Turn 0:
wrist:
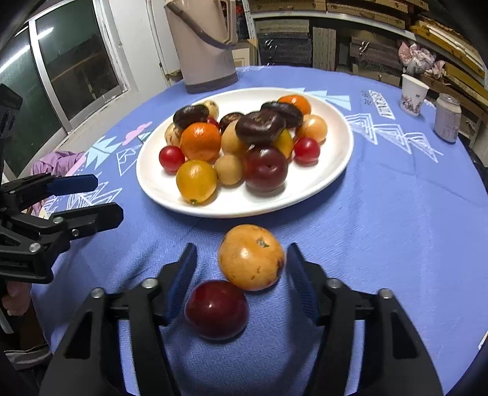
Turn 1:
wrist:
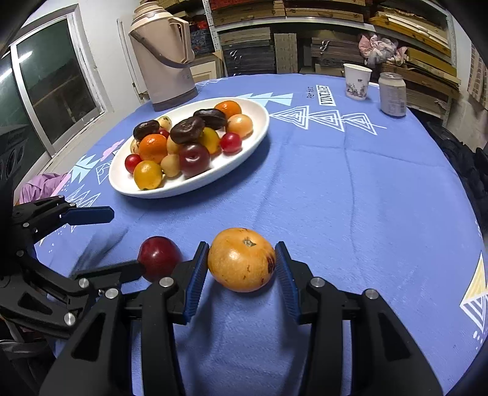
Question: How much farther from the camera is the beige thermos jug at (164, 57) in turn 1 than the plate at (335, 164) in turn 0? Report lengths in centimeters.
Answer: 21 cm

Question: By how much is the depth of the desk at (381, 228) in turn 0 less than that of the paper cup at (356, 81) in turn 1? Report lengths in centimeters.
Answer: 17 cm

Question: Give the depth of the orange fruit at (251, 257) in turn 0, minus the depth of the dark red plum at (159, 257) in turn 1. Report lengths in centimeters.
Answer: -3 cm

